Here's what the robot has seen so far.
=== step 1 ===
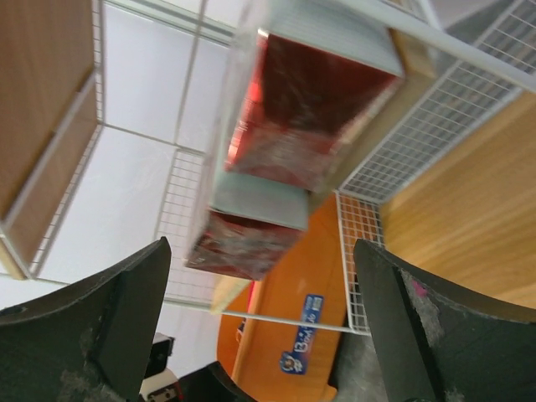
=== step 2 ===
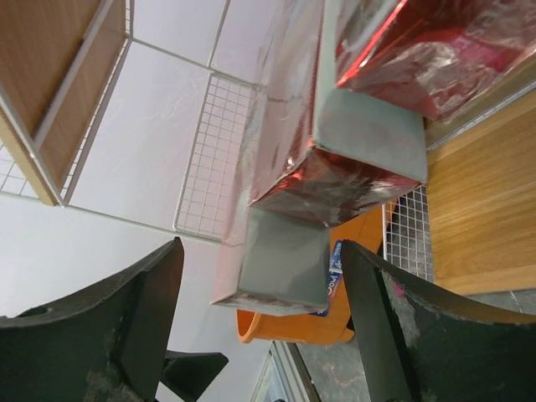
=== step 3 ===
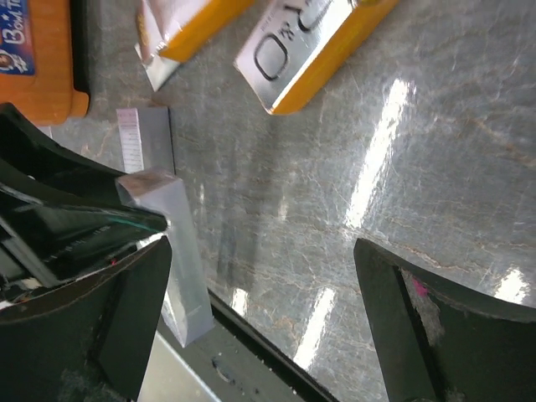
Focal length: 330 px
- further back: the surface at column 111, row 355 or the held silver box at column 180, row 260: the held silver box at column 180, row 260
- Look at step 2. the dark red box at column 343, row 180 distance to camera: 10.4 centimeters
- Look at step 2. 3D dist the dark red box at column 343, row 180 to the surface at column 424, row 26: 4.7 centimeters
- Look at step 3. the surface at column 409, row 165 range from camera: 20.7 centimeters
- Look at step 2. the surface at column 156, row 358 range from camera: 11.0 centimeters
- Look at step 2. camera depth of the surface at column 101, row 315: 7.3 centimeters
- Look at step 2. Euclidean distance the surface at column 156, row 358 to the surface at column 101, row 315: 4.5 centimeters
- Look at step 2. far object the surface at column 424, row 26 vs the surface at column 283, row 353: the surface at column 283, row 353
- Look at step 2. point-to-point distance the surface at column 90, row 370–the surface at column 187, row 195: 60.4 centimeters
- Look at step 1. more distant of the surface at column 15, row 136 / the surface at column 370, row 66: the surface at column 15, row 136
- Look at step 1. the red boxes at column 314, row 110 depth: 9.6 centimeters
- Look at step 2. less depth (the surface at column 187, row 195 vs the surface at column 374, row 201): the surface at column 374, row 201
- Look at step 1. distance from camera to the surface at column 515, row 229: 29.0 centimeters
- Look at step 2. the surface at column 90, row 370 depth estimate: 6.9 centimeters
